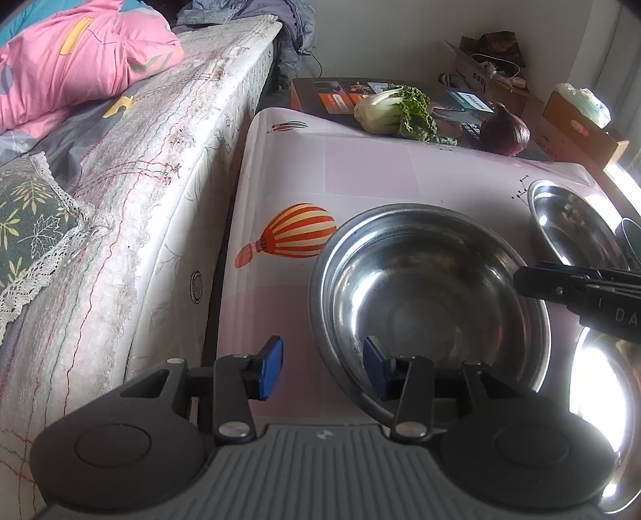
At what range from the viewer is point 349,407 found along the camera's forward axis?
17.7 cm

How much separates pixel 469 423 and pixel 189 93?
450mm

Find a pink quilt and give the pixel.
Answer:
(80,60)

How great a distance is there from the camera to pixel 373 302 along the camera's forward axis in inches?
7.43

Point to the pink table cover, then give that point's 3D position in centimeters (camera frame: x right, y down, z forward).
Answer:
(361, 172), at (4.2, -10.6, 30.8)

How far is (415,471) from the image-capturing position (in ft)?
0.152

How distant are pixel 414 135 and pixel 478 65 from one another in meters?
1.298

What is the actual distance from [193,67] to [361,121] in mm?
315

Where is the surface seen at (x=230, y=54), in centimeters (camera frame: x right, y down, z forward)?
(-17.6, -41.8, 44.3)

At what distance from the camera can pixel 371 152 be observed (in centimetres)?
33.2

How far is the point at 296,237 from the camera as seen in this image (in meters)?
0.253

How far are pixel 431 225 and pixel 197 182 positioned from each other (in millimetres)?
307

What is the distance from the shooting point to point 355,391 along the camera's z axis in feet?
0.421

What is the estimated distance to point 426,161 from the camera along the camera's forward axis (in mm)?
331

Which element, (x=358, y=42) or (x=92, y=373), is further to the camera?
(x=358, y=42)

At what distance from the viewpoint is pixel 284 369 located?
191 mm

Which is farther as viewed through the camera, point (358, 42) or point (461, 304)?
point (358, 42)

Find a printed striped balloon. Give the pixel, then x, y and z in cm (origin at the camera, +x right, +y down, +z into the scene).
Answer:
(293, 236), at (-2.5, -2.9, 25.4)

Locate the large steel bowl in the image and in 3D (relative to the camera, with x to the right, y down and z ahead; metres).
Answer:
(425, 296), at (0.069, 0.017, 0.192)

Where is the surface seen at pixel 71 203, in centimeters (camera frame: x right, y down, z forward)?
(-20.7, -5.6, 17.8)

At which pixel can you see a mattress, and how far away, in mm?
[120, 200], 193 mm

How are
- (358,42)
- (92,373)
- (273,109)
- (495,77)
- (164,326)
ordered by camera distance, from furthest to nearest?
1. (358,42)
2. (495,77)
3. (273,109)
4. (164,326)
5. (92,373)
